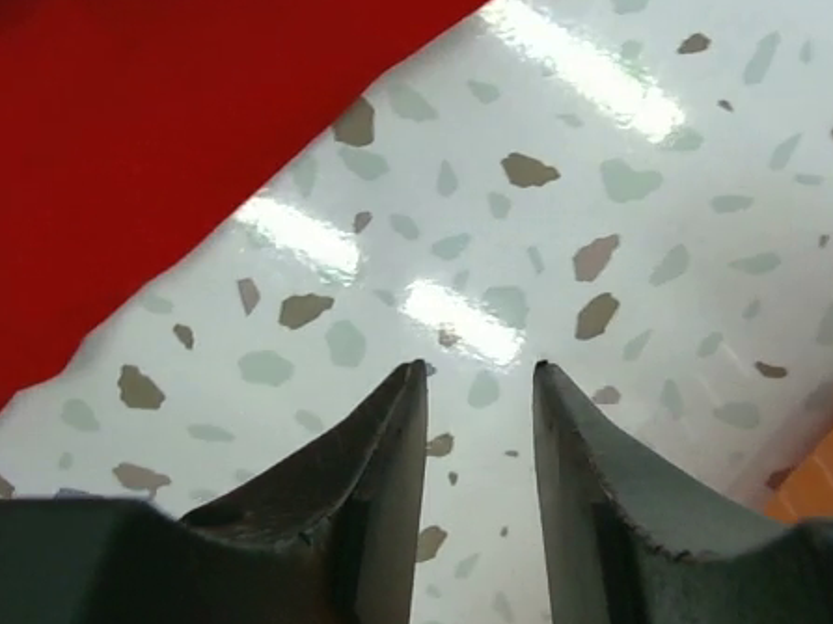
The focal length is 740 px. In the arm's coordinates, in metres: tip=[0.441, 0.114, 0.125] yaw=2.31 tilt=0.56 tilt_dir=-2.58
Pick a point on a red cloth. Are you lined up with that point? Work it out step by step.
Red cloth: at (123, 17)
Spot straight below the gripper: (446, 238)
Gap right in the image: about -0.095 m
Gap up in the image: about 0.073 m
Image right, in the arm's axes = (cos(yaw), sin(yaw)) = (cos(2.31), sin(2.31)) = (-0.674, 0.739)
Image up, in the arm's axes = (-sin(yaw), cos(yaw)) = (-0.739, -0.674)
Move = gap right * image right + gap up * image up = -0.095 * (-0.674, 0.739) + 0.073 * (-0.739, -0.674) = (0.010, -0.119) m
Goal = tip + move = (0.441, 0.114) + (0.010, -0.119) = (0.451, -0.005) m
Length of the move = sqrt(0.010^2 + (-0.119)^2) = 0.119 m
Lined up (within 0.02 m)? 0.119 >= 0.02, so no
